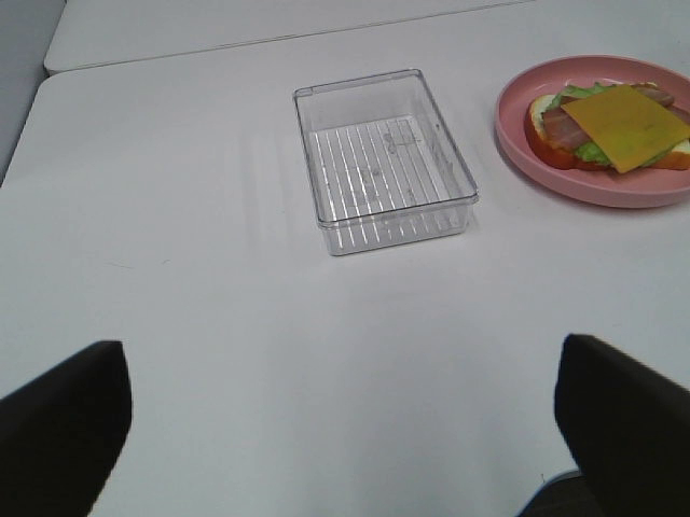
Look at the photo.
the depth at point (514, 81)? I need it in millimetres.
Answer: 556 millimetres
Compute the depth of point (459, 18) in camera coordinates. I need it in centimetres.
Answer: 70.0 centimetres
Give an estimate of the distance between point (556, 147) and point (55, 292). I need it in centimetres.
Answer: 46.0 centimetres
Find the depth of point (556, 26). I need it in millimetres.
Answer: 668 millimetres
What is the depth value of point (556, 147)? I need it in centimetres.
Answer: 48.9 centimetres
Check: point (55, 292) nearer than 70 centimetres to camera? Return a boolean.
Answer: True
